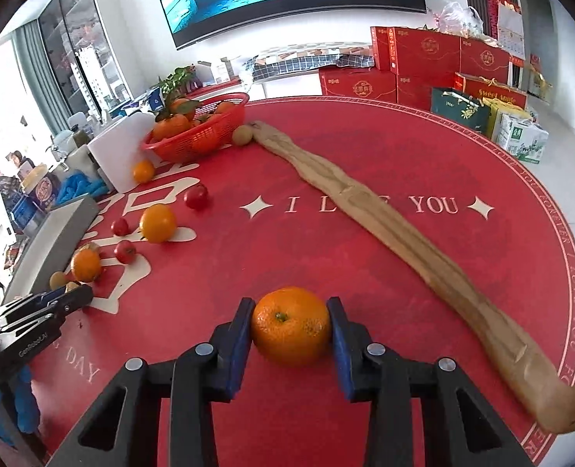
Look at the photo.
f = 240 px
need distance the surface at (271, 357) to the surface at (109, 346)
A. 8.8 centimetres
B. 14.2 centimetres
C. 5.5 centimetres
B
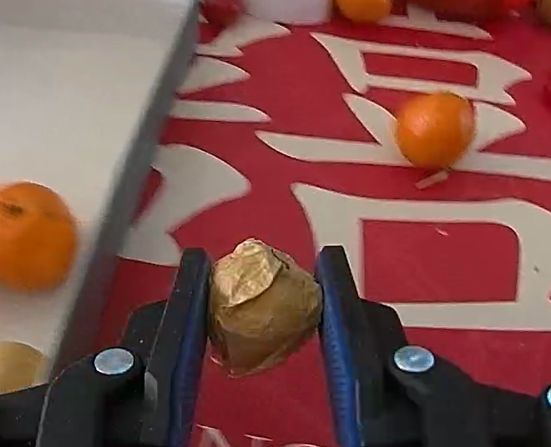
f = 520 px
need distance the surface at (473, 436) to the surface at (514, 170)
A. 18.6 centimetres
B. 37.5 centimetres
A
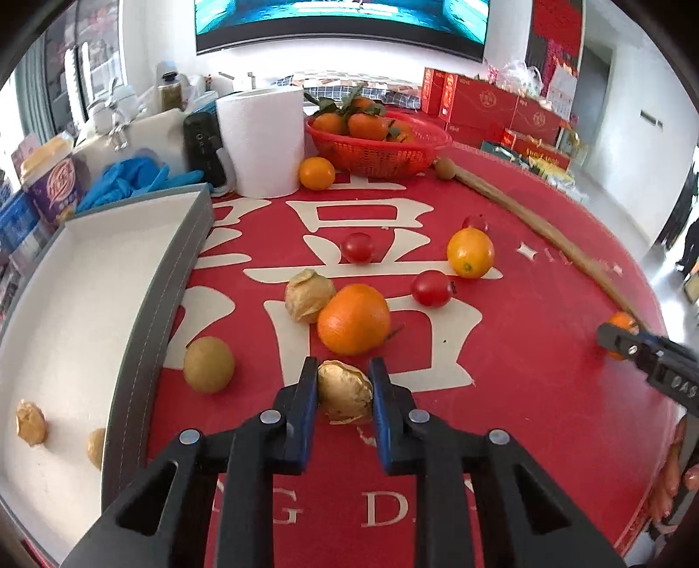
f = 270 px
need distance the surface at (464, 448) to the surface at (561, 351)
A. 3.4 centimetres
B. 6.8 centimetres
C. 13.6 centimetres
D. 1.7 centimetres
C
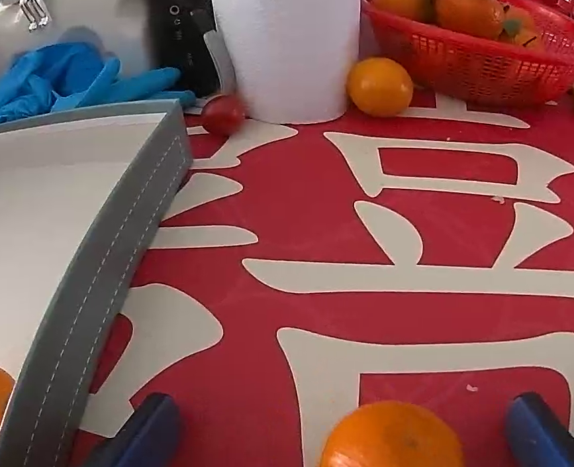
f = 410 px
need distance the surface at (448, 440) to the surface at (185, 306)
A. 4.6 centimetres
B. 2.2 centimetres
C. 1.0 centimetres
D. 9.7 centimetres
D
